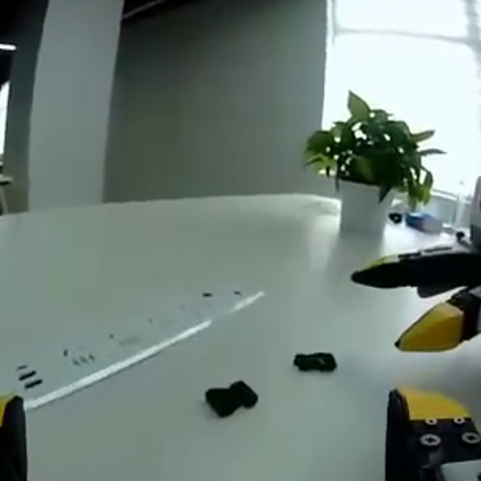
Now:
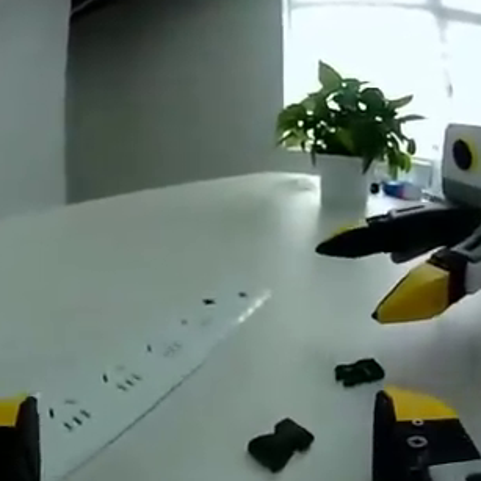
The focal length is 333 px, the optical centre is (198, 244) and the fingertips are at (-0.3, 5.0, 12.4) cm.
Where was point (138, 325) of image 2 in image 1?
[143, 309]
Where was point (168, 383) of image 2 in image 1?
[161, 345]
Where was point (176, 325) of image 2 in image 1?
[177, 308]
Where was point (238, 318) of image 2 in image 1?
[231, 309]
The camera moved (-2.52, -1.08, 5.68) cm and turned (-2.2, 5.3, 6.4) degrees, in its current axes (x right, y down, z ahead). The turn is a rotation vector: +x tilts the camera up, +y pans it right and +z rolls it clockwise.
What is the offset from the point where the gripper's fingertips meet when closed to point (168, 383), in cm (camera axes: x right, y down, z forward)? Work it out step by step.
Same point in image 1: (161, 345)
Lens distortion: too large to triangulate
Estimated depth ≈ 18.7 cm
Right of the camera ≈ -1.8 cm
Down from the camera ≈ 8.3 cm
From the fingertips = (right, down, depth) - fingertips = (-1.8, 8.3, 18.7) - (-0.3, 5.0, 12.4) = (-1.5, 3.3, 6.3) cm
Is that point where the fingertips would close? no
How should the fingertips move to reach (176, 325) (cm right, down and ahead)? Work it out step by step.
Same point in image 1: (177, 308)
Lens distortion: small
With the camera's turn undone = (177, 308) rotated by (2.2, -5.3, -6.4) degrees = (153, 299)
Disparity in y = 299 - 325 = -26 px
Pixels from centre = 299 - 244 = 55 px
Depth = (focal length · move down - pixels from centre · move ahead) / disparity = (333 · (-1.08) - 55 · 5.68) / (-26) = (-359.64 - 312.4) / (-26) = -672.04 / (-26) = 25.8 cm
Right of the camera = (x - centre x) · depth / focal length = (176 - 198) · 25.8 / 333 = -1.7 cm
Down from the camera = (y - centre y) · depth / focal length = (325 - 244) · 25.8 / 333 = 6.3 cm
From the fingertips = (right, down, depth) - fingertips = (-1.7, 6.3, 25.8) - (-0.3, 5.0, 12.4) = (-1.4, 1.3, 13.4) cm
Is that point where the fingertips would close? no
